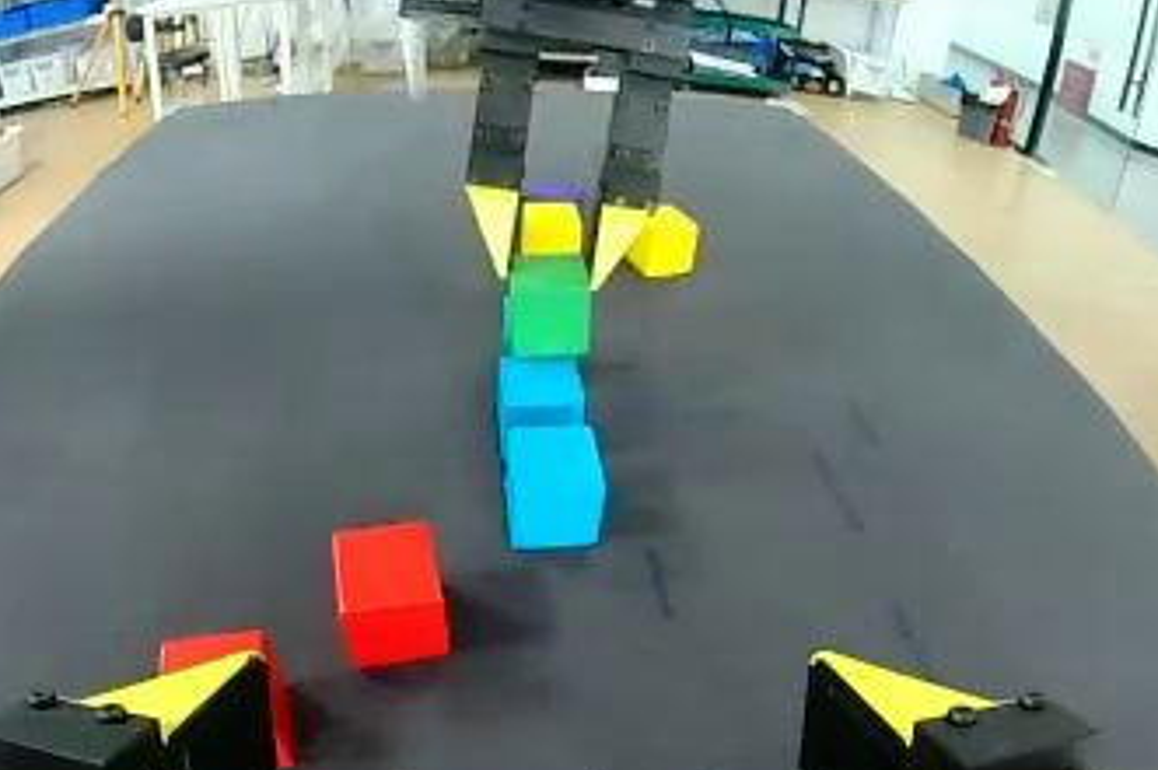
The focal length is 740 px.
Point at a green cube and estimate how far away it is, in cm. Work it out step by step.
Pixel: (547, 306)
Edge pixels: (547, 257), (547, 355)
Size in pixels = 355 - 257 = 98 px
Physical size ≈ 3.9 cm
Depth = focal length · physical size / size in pixels = 740 · 3.9 / 98 = 29.4 cm
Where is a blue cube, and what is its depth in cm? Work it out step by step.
Pixel: (554, 467)
Edge pixels: (554, 428), (554, 547)
Size in pixels = 547 - 428 = 119 px
Physical size ≈ 4.0 cm
Depth = focal length · physical size / size in pixels = 740 · 4.0 / 119 = 24.9 cm
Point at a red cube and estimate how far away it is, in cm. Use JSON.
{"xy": [383, 568], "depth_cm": 20.3}
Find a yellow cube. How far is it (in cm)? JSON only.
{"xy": [662, 253], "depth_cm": 40.4}
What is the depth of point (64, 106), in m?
3.363
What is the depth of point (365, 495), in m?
0.266
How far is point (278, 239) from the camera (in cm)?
42.3
